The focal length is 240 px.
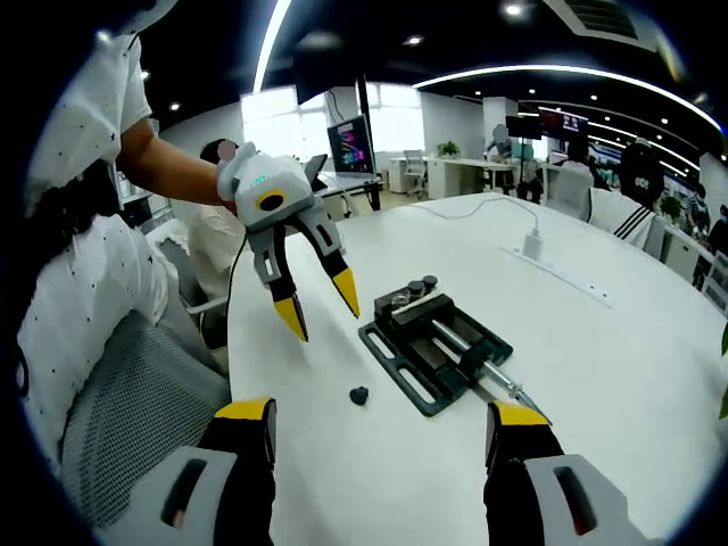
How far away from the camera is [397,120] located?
3.949 m

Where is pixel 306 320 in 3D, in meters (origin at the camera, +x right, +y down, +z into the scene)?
(-0.100, 0.047, 0.349)

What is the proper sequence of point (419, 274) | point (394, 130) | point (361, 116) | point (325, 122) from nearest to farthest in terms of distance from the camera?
point (419, 274)
point (361, 116)
point (325, 122)
point (394, 130)

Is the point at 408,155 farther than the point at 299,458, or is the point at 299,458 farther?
the point at 408,155

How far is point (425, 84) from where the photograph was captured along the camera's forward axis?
3.524 meters

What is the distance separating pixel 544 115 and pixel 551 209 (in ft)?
6.040

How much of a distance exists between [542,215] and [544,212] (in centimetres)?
7.1

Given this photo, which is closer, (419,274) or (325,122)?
(419,274)

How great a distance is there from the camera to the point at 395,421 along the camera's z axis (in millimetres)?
204

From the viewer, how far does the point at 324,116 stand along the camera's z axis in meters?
3.562

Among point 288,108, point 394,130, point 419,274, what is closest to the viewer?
point 419,274

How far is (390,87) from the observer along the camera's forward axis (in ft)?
11.670

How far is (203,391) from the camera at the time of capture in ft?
0.712

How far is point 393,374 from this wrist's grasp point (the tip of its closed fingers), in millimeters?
127

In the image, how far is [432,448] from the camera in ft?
0.575

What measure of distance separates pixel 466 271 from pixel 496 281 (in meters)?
0.060

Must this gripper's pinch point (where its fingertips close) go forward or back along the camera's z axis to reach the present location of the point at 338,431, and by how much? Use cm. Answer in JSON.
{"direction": "forward", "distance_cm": 7.4}

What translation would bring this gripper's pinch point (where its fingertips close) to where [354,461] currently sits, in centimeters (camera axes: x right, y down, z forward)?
(-2.1, 9.0, 4.7)

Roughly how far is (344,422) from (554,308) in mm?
343

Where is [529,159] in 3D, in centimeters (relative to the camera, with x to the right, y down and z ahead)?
(223.7, -185.2, 257.1)

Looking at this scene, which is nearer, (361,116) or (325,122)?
(361,116)

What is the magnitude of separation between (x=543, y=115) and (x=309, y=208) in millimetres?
2743

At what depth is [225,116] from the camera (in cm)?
280.4

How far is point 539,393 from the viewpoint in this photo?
0.648 ft

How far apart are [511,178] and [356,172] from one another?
132.39 inches

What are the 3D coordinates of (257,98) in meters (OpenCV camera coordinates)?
(-2.042, -3.351, 2.884)

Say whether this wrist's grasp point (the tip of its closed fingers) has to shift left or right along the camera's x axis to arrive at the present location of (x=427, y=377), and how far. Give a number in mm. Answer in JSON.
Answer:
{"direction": "right", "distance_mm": 51}
